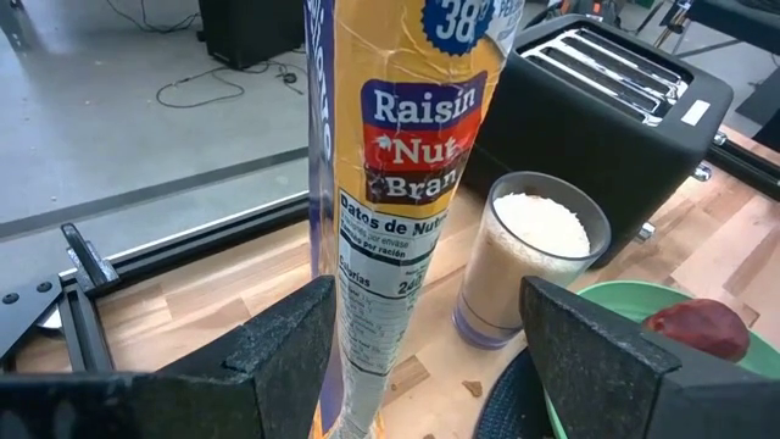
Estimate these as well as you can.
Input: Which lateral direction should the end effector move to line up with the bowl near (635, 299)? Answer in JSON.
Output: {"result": "right"}
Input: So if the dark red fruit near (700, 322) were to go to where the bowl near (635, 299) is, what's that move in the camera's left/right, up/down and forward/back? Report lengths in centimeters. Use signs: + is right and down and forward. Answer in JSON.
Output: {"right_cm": -1.7, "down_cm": -0.8, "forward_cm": 6.1}
